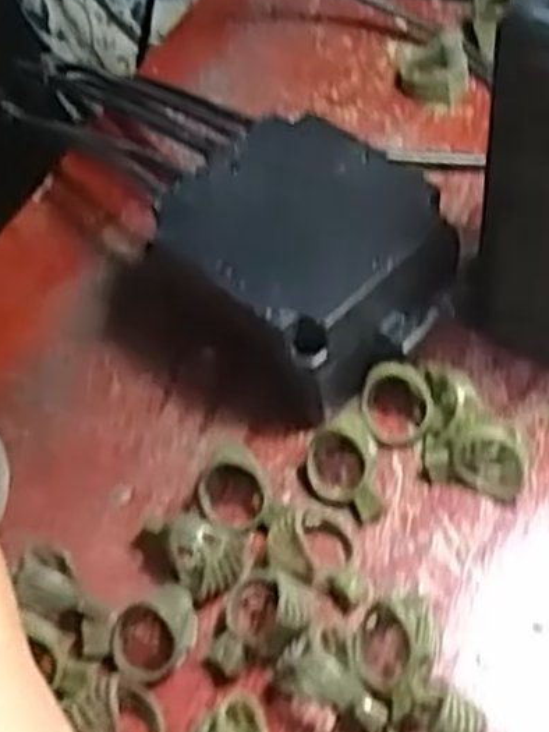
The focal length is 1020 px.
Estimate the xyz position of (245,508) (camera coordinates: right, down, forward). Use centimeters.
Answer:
(-0.9, 4.5, 32.1)

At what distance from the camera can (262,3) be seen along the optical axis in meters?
0.466

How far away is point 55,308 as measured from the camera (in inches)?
15.20

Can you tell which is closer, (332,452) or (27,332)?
(332,452)

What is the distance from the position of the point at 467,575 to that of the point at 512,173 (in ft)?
0.390

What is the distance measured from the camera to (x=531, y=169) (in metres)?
0.284

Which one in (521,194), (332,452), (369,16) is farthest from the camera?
(369,16)

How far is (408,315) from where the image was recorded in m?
0.322

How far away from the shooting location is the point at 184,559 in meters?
0.311

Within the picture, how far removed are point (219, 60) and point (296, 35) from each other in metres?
0.036

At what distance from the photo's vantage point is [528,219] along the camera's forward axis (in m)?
0.305

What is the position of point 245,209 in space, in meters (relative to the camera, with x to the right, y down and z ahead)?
(-0.009, -0.049, 0.325)

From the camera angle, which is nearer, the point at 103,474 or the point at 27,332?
the point at 103,474

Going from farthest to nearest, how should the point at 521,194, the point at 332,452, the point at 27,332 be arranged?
the point at 27,332, the point at 332,452, the point at 521,194

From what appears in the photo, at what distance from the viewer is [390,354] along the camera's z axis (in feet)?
1.062

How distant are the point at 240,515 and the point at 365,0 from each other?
0.242 m

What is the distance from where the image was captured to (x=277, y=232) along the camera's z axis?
0.319 meters

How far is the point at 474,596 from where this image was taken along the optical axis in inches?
11.74

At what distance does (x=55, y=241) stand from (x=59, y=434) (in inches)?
3.51

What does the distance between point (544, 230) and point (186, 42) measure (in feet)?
0.735

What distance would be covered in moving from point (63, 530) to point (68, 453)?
26 millimetres

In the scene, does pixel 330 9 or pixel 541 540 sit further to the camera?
pixel 330 9

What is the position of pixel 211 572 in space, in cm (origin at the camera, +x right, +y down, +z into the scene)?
(-1.8, 6.0, 29.7)
